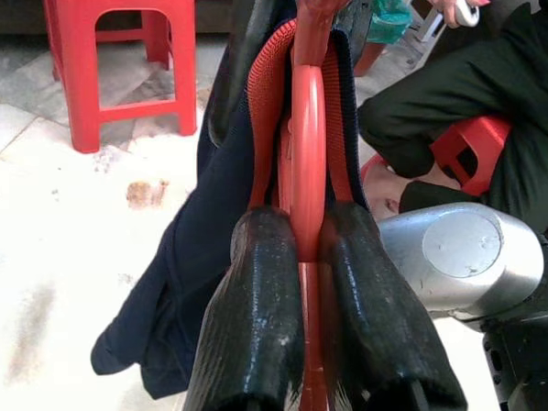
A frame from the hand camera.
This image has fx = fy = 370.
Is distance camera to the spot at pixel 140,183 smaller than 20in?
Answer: No.
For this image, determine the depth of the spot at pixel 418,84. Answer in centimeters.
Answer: About 78.7cm.
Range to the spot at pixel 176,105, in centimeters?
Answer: About 99.0cm.
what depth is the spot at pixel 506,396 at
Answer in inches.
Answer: About 10.2in.
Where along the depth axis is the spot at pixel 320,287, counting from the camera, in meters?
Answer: About 0.080m.
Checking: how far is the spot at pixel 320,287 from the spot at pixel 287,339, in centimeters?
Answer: About 2.4cm.
